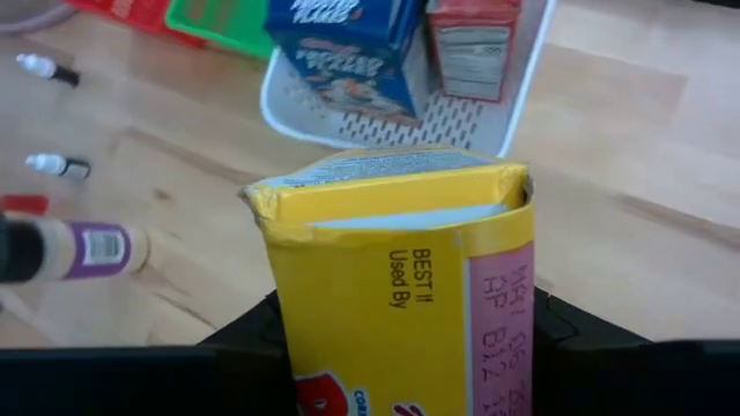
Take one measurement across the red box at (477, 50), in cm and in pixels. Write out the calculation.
True size ≈ 4.0 cm
Edge pixels: (435, 50), (510, 50)
Size in pixels = 510 - 435 = 75 px
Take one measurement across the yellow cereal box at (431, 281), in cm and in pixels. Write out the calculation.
True size ≈ 4.0 cm
Edge pixels: (276, 281), (532, 281)
Size in pixels = 532 - 276 = 256 px
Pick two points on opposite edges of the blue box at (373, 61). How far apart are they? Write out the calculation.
True size ≈ 8.1 cm
Edge pixels: (291, 61), (428, 61)
Size in pixels = 428 - 291 = 137 px
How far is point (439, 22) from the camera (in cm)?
18.4
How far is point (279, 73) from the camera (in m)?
0.233
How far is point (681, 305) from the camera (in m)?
0.238
